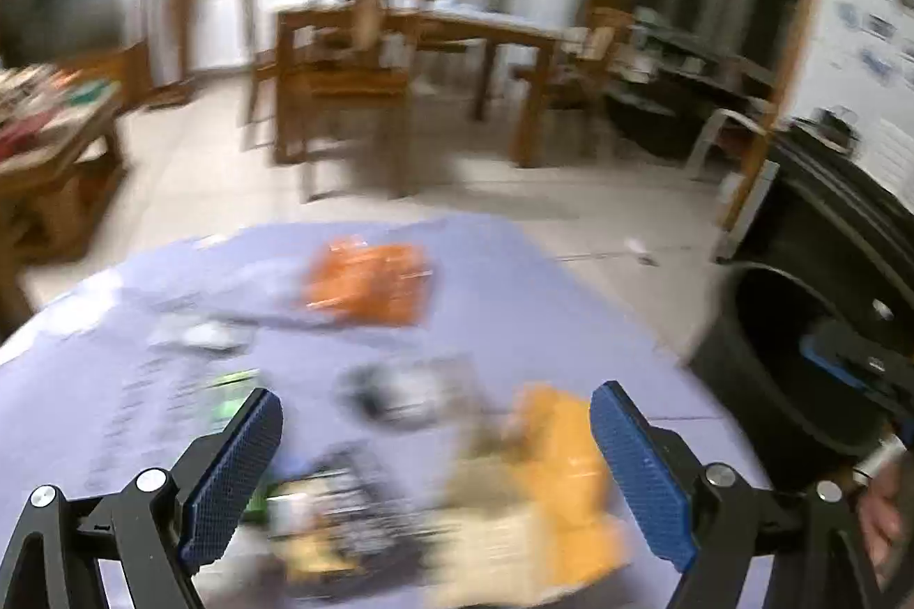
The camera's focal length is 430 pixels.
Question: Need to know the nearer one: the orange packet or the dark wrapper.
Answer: The dark wrapper is the nearer one.

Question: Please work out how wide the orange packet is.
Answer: I'd estimate 5.6 cm.

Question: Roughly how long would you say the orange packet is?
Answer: Approximately 8.7 cm.

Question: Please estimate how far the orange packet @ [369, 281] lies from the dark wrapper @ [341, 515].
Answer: roughly 15.3 cm

